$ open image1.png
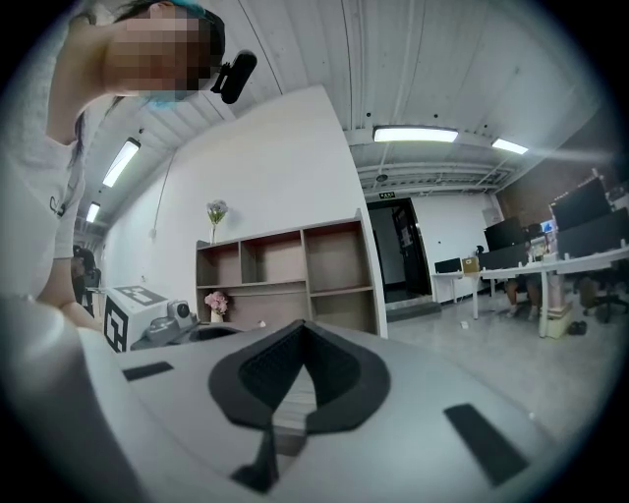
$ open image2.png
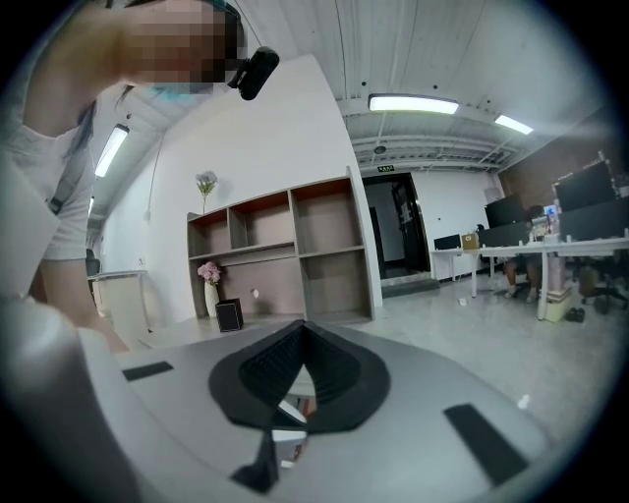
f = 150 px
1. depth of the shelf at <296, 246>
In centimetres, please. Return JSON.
{"result_cm": 55.9}
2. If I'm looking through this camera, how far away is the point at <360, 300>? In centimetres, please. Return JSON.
{"result_cm": 63.1}
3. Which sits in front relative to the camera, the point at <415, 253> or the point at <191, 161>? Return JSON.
{"result": "point at <191, 161>"}
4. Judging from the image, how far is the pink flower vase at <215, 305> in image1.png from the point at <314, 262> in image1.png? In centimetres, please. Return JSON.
{"result_cm": 57.4}
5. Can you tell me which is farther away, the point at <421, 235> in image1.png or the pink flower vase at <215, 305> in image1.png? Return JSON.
{"result": "point at <421, 235> in image1.png"}
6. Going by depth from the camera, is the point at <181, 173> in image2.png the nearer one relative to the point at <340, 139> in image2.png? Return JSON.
{"result": false}
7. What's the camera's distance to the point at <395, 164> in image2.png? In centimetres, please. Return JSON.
{"result_cm": 260.1}
